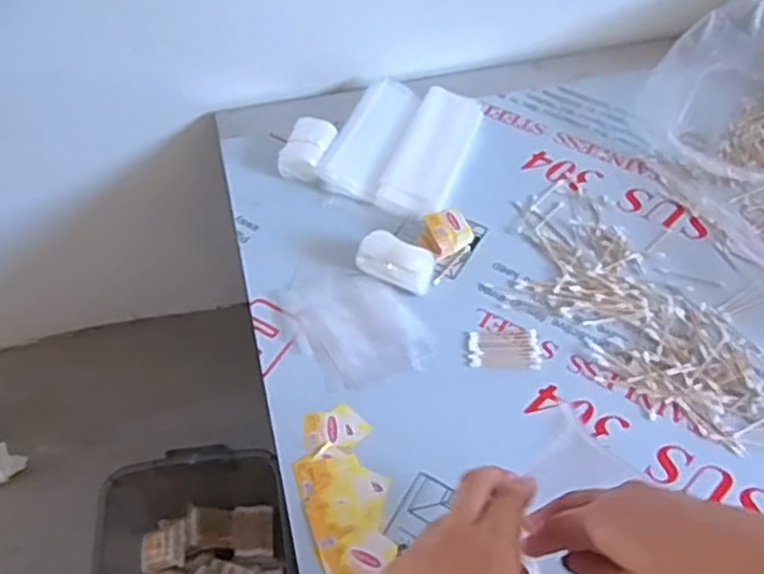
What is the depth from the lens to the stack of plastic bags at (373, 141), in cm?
94.0
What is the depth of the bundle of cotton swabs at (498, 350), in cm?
78.6
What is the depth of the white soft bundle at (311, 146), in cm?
92.8
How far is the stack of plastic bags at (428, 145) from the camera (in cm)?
94.0
